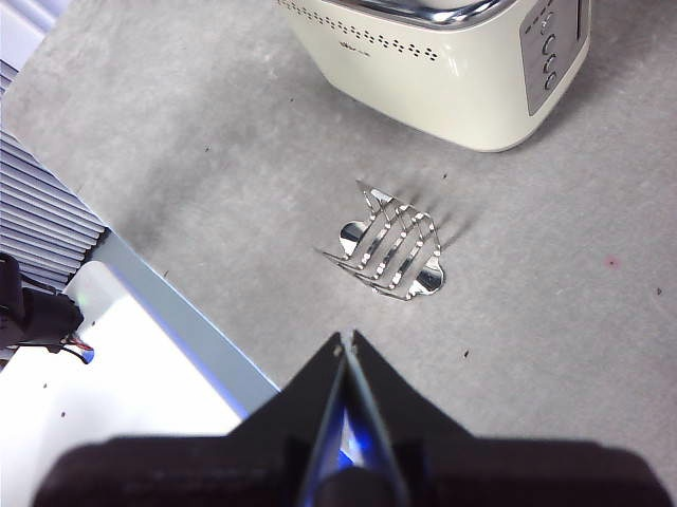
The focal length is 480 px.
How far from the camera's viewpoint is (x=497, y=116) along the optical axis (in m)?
0.37

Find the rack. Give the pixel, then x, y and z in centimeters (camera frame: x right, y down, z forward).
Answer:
(391,251), at (4.2, 0.0, 44.4)

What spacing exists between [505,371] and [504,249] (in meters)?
0.10

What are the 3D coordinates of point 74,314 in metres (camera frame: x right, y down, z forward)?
(-0.323, 0.074, 0.569)

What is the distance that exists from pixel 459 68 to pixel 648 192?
18.8 cm

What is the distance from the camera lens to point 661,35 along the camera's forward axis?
0.41 meters

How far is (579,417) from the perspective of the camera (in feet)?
1.14

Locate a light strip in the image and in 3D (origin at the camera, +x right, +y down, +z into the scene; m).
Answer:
(159, 317), at (-0.210, 0.074, 0.535)

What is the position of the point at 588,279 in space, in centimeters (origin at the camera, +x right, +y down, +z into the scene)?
(18.8, 2.2, 37.3)

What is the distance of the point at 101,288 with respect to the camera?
58.3 centimetres

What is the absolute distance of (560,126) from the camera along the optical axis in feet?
1.37

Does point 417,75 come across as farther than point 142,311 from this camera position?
No

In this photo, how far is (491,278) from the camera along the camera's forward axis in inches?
15.86

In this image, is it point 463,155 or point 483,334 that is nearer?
point 483,334

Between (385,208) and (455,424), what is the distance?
0.38 metres

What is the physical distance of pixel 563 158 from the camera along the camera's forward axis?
409 millimetres

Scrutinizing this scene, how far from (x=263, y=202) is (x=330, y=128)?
108mm

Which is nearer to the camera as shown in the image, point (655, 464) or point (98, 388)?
point (655, 464)

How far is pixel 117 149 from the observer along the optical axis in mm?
645
